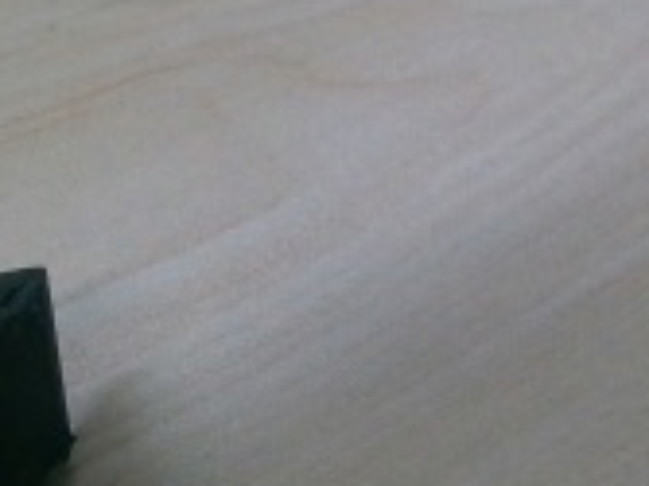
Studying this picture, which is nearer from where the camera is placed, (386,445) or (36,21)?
(386,445)

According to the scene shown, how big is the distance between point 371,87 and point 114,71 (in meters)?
0.038

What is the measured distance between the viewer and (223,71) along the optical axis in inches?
4.95

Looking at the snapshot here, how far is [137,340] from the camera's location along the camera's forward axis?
0.349 feet

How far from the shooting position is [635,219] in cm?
11.0

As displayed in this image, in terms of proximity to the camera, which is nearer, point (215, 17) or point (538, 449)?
point (538, 449)

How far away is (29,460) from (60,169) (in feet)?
0.162

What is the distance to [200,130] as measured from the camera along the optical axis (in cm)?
12.1

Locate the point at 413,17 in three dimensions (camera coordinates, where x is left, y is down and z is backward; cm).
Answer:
(-1.4, -3.4, -12.8)

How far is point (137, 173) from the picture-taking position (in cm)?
11.8

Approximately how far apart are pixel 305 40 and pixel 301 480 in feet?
0.214

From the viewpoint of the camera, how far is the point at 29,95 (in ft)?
0.413

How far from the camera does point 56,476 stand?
9.9cm

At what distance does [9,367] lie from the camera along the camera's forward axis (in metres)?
0.079

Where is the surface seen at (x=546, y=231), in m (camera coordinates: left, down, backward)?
(-0.029, -0.002, -0.110)

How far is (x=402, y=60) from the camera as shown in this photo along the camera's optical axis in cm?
12.5

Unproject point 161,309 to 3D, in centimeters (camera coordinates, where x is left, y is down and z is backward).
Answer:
(2.0, 0.8, -10.8)

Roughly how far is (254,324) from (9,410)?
3.5 centimetres

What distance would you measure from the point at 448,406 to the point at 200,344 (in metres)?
0.032

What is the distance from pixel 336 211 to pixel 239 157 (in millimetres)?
16
